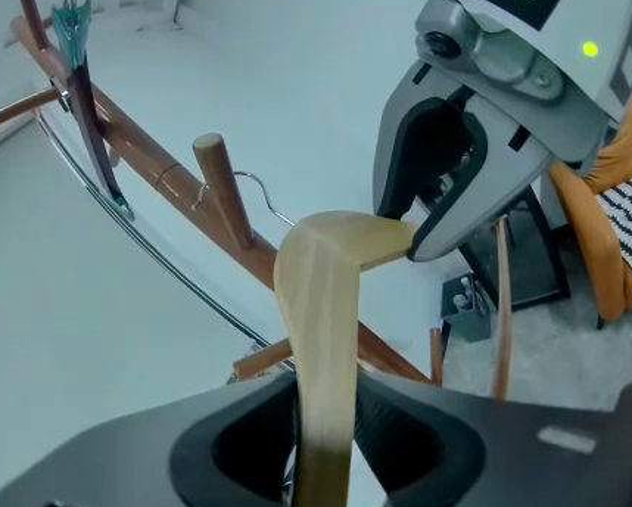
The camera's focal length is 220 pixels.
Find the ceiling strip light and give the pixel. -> I don't see a ceiling strip light.
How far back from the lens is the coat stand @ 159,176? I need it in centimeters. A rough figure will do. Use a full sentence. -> The depth of the coat stand @ 159,176 is 16 centimetres.
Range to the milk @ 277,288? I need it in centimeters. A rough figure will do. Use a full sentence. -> No milk in view, so I can't say.
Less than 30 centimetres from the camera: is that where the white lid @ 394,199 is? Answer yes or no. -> I can't see the white lid here.
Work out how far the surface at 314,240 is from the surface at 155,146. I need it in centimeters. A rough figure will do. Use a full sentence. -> In the real scene, the surface at 314,240 and the surface at 155,146 are separated by 17 centimetres, point to point.
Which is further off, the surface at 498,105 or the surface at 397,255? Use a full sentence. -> Between the surface at 498,105 and the surface at 397,255, the greater distance from the camera belongs to the surface at 397,255.
